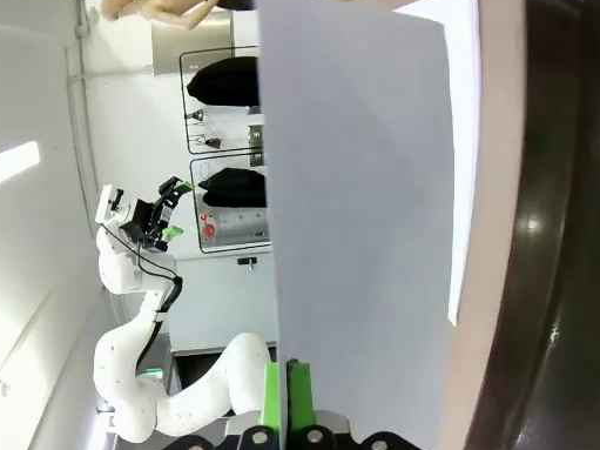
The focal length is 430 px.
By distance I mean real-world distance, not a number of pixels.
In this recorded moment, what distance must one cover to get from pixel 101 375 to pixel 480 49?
1.018 meters

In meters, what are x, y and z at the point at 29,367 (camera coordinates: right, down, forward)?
(-1.842, 0.940, 2.357)

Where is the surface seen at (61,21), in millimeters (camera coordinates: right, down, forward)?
(-2283, -2030, 3342)

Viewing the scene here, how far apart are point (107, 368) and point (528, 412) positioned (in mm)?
945

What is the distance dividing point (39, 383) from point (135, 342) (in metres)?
2.186

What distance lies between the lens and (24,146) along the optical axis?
2.690 m

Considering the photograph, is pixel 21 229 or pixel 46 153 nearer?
pixel 21 229

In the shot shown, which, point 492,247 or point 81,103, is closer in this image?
point 492,247

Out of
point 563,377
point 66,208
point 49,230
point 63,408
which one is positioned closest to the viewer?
point 563,377

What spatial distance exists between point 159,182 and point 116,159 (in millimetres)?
517

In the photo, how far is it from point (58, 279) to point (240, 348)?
2.699m

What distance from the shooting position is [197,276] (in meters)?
4.732

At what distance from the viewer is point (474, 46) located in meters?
0.290

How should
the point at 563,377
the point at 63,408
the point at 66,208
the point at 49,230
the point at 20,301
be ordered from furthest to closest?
the point at 66,208, the point at 49,230, the point at 63,408, the point at 20,301, the point at 563,377

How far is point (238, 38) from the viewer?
3.860 metres

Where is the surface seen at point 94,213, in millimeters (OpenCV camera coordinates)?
(-2068, -144, 3935)

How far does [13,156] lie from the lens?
2516mm

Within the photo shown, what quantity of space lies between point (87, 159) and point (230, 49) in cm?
178.4

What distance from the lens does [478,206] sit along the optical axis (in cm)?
31.9

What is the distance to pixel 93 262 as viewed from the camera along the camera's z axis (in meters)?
3.847

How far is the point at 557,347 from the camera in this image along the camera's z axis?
8.59 inches

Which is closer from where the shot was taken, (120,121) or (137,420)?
(137,420)

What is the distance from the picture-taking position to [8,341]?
2.166 meters
